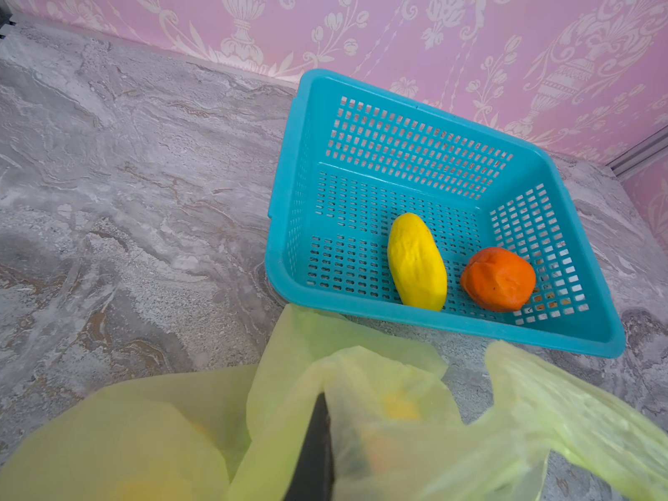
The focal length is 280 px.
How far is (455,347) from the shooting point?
33.7cm

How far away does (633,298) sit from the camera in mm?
476

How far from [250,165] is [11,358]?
0.895 feet

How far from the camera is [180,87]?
385mm

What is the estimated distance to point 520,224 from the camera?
1.280 ft

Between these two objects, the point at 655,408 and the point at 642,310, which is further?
the point at 642,310

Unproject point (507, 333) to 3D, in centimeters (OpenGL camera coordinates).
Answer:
(14.4, -6.5, -23.6)

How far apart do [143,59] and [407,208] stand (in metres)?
0.420

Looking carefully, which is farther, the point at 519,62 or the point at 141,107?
the point at 519,62

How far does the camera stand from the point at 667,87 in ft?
1.706

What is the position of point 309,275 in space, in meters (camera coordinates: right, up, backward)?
(-0.027, -0.026, -0.319)

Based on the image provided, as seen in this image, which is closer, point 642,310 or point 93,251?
point 93,251

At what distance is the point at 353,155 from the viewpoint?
1.282 ft

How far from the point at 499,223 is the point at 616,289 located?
25.2 cm

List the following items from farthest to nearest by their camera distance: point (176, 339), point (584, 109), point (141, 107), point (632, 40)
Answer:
point (584, 109) → point (632, 40) → point (141, 107) → point (176, 339)

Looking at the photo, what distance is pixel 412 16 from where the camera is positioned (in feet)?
1.340

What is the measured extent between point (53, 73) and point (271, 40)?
0.917ft

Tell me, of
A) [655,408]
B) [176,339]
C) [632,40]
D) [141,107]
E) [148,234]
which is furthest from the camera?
[632,40]

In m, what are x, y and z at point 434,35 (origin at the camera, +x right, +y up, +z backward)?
(0.155, 0.311, -0.429)

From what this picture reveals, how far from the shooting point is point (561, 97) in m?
0.529

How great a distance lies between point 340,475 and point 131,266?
0.287 metres

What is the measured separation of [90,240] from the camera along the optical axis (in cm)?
27.2

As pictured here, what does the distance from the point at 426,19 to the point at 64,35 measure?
0.499 m
